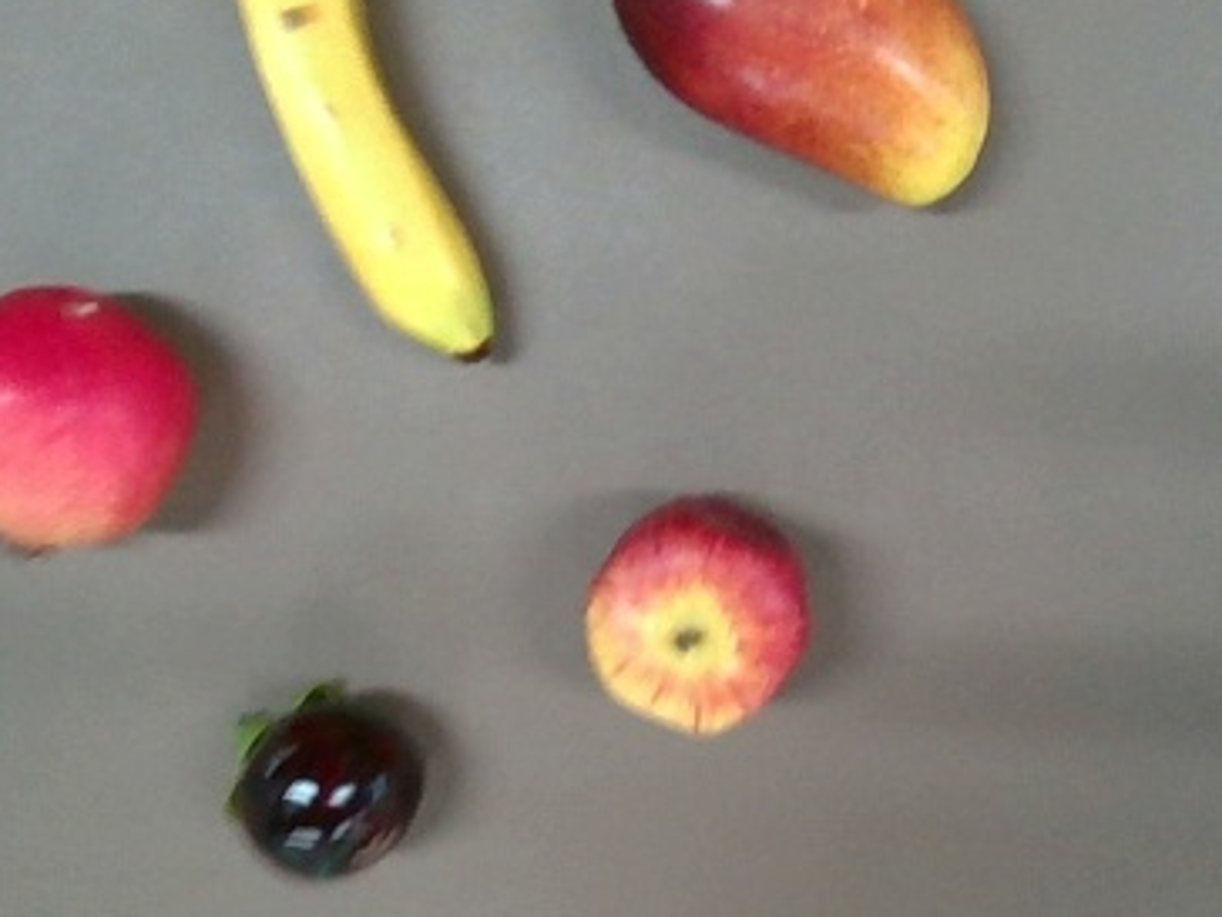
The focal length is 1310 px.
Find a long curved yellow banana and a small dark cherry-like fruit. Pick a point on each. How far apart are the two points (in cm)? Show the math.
Long curved yellow banana: pixel (350, 72), depth ≈ 37.5 cm
Small dark cherry-like fruit: pixel (330, 787), depth ≈ 41.9 cm
Difference across the image ≈ 21.4 cm
Depth difference = 41.9 - 37.5 = 4.4 cm
Straight-line distance = sqrt(difference across the image^2 + depth difference^2) = sqrt(21.4^2 + 4.4^2) = 21.8 cm
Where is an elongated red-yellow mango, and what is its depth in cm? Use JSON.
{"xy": [797, 31], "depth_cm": 34.4}
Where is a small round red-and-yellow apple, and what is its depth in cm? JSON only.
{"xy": [696, 616], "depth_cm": 38.0}
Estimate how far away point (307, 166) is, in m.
0.382
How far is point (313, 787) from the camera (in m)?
0.418
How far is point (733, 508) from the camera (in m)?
0.421
